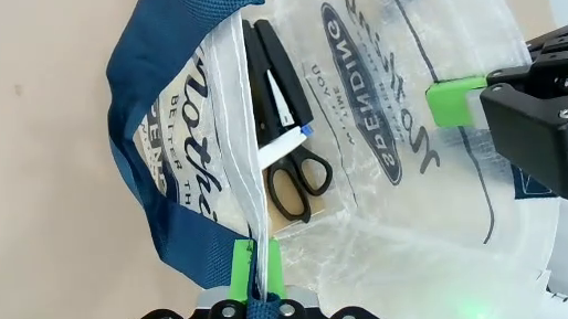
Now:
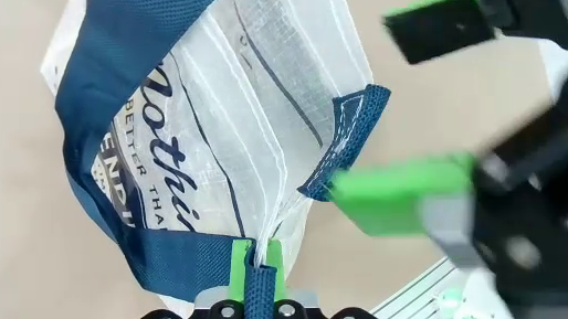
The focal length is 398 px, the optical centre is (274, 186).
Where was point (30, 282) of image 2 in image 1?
[87, 261]
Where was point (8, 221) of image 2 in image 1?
[69, 201]
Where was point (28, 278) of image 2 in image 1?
[85, 258]
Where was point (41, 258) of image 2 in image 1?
[100, 239]
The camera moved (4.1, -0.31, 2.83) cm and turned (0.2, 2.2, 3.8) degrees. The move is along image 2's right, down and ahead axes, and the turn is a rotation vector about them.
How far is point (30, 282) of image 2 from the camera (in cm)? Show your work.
In image 1: (87, 261)
Lens distortion: too large to triangulate
Depth ≈ 33.2 cm
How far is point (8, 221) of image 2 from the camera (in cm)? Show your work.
In image 1: (69, 201)
Lens distortion: too large to triangulate
Depth ≈ 32.4 cm
